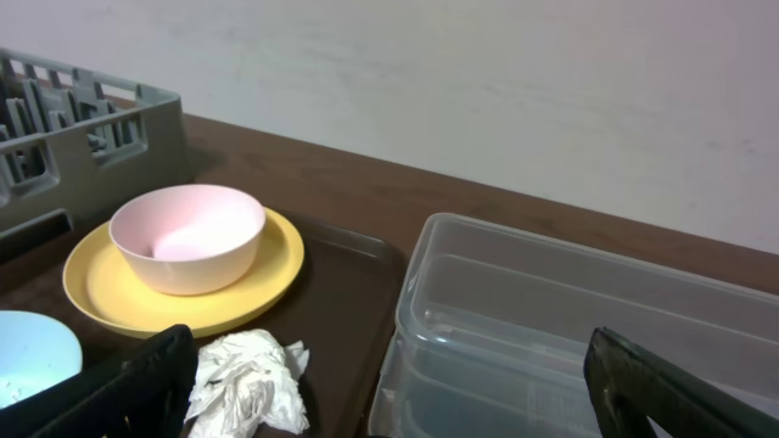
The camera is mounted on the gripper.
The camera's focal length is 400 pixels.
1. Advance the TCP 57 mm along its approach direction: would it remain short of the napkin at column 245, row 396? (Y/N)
Y
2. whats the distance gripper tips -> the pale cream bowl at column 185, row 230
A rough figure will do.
328 mm
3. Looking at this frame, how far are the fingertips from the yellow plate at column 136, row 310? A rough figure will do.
275 mm
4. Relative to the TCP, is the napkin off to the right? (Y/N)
N
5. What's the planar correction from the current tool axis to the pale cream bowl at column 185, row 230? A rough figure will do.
left 187 mm, then down 91 mm
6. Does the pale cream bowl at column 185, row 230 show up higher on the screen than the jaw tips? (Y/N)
Y
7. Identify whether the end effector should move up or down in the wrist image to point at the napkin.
down
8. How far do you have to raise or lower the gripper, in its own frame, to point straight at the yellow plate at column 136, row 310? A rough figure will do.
down 115 mm
